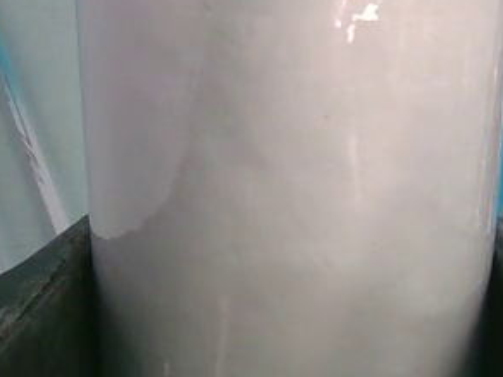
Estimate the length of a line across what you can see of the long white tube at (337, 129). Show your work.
Actual size ≈ 5.6 cm
Edges: (86, 129), (500, 129)
Size in pixels = 500 − 86 = 414 px
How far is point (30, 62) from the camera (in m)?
0.381
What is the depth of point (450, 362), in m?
0.104
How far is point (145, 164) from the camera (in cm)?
9.3
